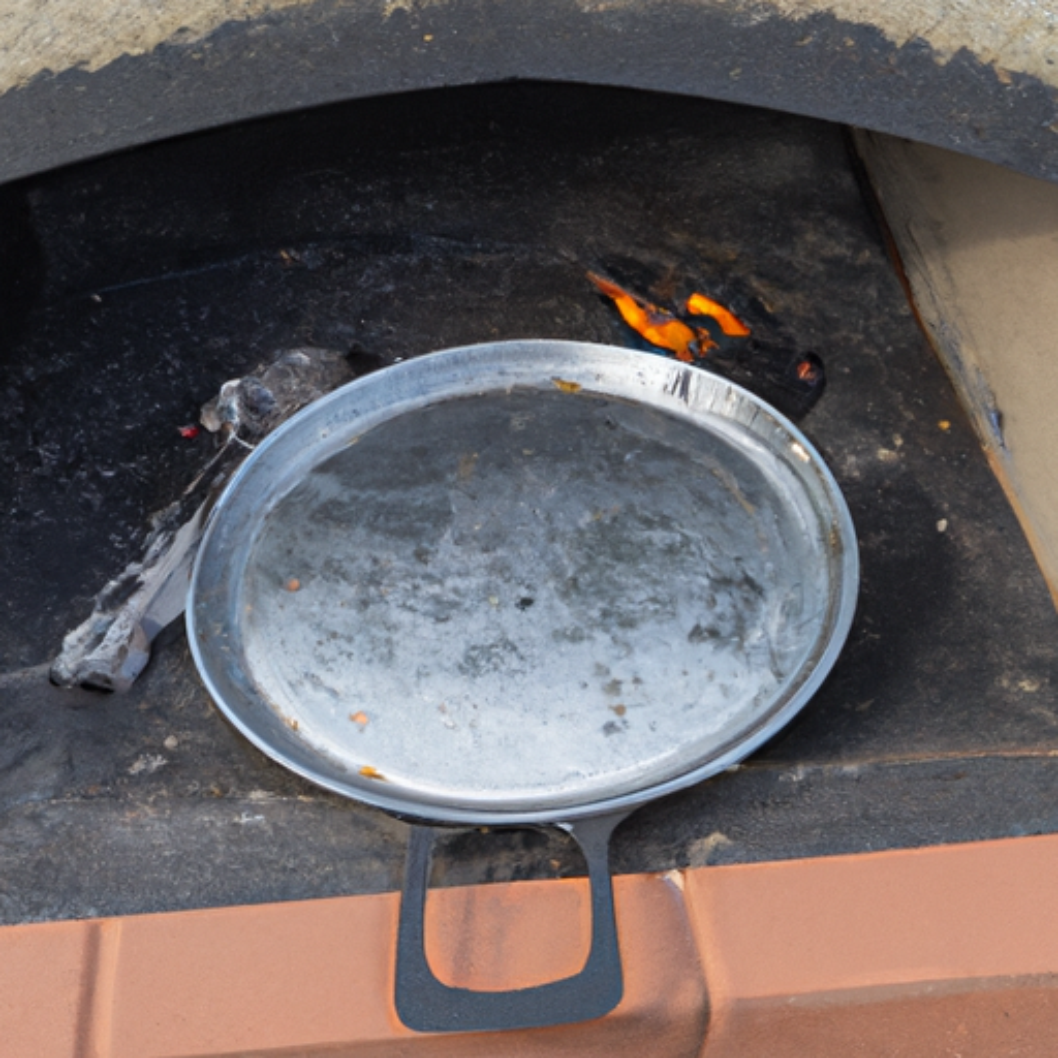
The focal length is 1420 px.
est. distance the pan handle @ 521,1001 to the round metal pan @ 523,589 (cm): 19
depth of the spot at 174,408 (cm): 75
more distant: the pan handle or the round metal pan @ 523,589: round metal pan
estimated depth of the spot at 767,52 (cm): 59
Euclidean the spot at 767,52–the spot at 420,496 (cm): 26
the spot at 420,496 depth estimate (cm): 69
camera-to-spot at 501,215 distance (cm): 77
